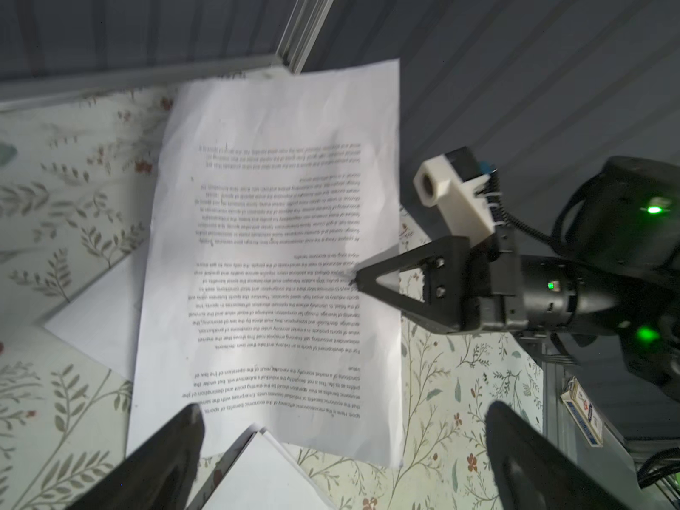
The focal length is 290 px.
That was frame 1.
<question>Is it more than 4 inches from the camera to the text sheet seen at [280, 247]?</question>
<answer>yep</answer>
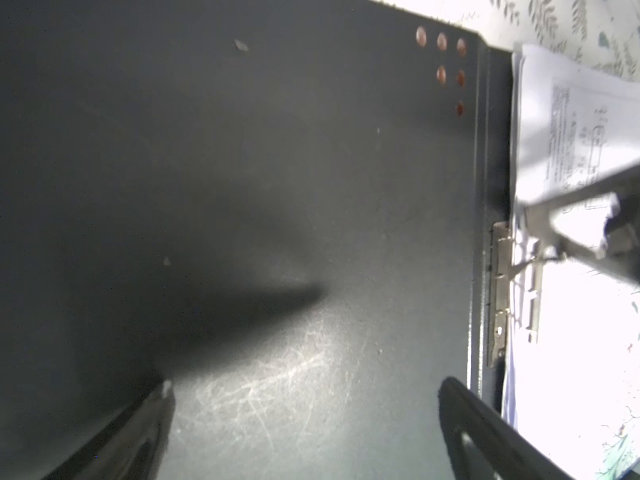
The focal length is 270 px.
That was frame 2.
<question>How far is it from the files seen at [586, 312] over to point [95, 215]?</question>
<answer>around 15 inches</answer>
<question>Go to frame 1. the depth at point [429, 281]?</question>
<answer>around 9 inches</answer>
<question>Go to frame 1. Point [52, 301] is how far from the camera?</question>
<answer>around 8 inches</answer>
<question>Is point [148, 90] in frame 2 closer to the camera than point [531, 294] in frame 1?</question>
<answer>yep</answer>
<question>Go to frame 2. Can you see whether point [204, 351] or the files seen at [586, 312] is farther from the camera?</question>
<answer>the files seen at [586, 312]</answer>
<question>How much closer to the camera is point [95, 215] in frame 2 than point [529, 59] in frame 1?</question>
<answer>12 inches</answer>
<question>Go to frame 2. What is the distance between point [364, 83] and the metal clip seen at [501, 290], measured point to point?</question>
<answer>around 6 inches</answer>
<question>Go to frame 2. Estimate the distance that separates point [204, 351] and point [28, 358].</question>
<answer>around 2 inches</answer>
